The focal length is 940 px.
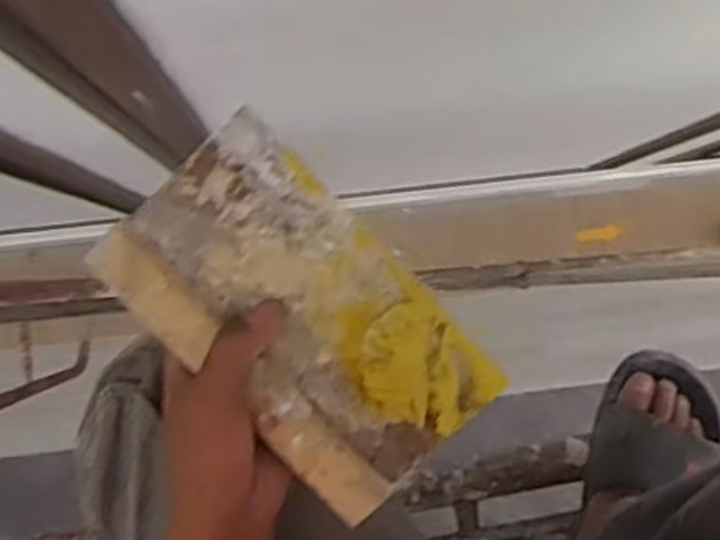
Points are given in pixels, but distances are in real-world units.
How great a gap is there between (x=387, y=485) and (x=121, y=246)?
188mm

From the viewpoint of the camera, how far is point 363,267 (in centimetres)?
48.1

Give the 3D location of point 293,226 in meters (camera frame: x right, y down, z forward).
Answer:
(-0.034, -0.022, 0.480)

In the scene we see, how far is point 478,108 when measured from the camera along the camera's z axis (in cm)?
192.1

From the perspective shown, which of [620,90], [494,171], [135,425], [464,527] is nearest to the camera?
[135,425]

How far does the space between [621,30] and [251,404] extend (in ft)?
4.758

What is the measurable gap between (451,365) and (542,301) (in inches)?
90.24

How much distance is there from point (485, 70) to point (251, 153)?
1.443 meters

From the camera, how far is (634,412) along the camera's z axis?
84.3cm

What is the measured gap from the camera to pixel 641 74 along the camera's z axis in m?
1.802

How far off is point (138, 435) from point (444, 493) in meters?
0.399

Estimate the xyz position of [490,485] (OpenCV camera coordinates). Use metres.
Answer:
(0.122, 0.201, 0.880)

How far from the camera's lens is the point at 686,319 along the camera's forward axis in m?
2.712

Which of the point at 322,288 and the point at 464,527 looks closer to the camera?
the point at 322,288

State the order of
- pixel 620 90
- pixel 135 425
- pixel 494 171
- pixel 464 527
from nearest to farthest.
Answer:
pixel 135 425
pixel 464 527
pixel 620 90
pixel 494 171

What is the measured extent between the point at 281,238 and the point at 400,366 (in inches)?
3.58

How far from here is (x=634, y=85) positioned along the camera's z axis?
72.02 inches

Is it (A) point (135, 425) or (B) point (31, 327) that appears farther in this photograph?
(B) point (31, 327)

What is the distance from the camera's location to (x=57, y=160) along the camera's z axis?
3.998 ft

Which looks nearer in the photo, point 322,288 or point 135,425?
point 322,288

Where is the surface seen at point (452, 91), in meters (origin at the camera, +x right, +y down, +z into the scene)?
(0.187, -0.359, 1.885)

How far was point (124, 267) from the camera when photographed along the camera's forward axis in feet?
1.581

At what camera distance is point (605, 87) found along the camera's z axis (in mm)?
1847
